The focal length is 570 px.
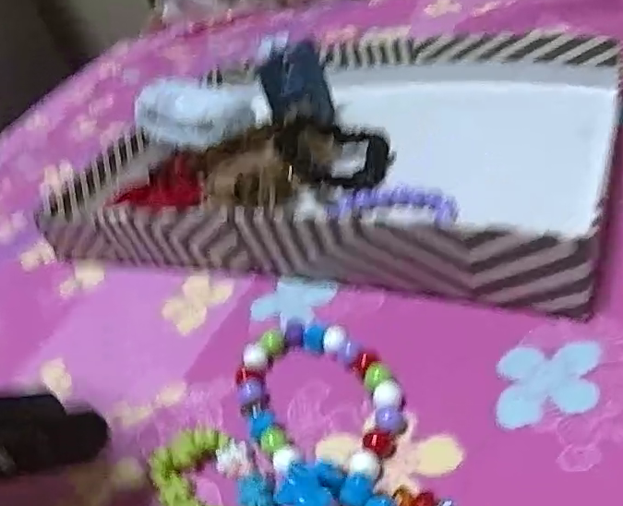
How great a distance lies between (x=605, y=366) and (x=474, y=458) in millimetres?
56

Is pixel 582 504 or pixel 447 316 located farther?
pixel 447 316

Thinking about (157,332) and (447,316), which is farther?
(157,332)

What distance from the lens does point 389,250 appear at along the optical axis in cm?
21.0

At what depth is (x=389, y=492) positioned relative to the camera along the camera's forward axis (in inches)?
6.08

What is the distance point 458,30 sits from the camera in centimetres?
46.9

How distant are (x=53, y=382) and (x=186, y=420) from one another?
0.096 meters

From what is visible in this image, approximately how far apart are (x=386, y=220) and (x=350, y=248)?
0.080 ft

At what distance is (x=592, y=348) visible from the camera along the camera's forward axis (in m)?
0.174

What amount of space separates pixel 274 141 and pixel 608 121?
7.54 inches

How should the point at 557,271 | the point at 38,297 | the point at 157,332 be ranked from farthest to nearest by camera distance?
1. the point at 38,297
2. the point at 157,332
3. the point at 557,271

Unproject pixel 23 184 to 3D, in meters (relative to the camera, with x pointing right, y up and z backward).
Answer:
(-0.321, 0.092, -0.580)

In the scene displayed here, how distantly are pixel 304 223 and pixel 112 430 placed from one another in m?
0.115

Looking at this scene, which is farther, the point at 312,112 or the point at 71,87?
the point at 71,87

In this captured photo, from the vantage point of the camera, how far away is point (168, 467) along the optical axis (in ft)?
0.591

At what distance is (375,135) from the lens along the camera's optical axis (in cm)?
31.4

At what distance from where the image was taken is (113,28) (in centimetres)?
169.6

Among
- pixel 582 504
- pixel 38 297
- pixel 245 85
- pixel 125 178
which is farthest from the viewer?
pixel 245 85

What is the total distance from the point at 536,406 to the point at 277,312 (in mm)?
118

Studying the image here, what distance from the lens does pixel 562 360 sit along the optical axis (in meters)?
0.174

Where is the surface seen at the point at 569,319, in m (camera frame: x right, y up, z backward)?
(0.092, -0.020, -0.188)

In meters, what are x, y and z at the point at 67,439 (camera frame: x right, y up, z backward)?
(-0.073, -0.052, -0.150)

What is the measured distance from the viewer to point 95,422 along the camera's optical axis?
0.161 m
